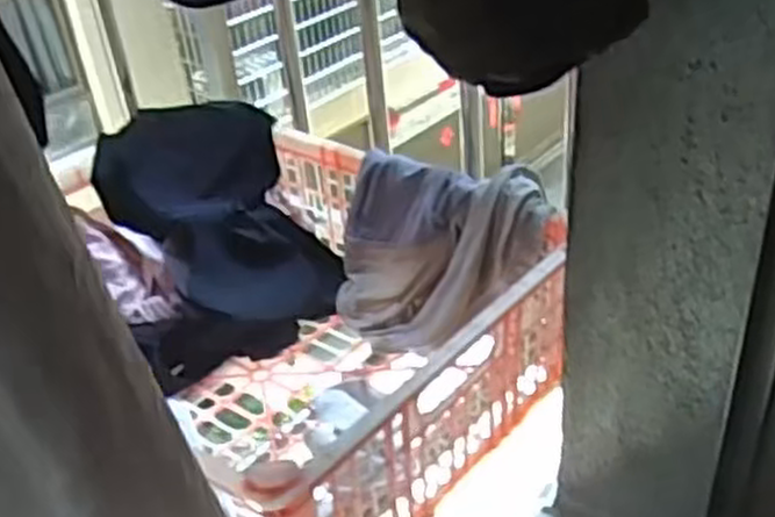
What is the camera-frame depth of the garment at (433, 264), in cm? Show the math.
Edges: (343, 252), (548, 252)
True size parallel to the image plane ≈ 18.0 cm
Size in pixels = 548 − 343 = 205 px
Focal length ≈ 880 px
Depth = focal length × true size ÷ size in pixels = 880 × 18.0 ÷ 205 = 77.3 cm
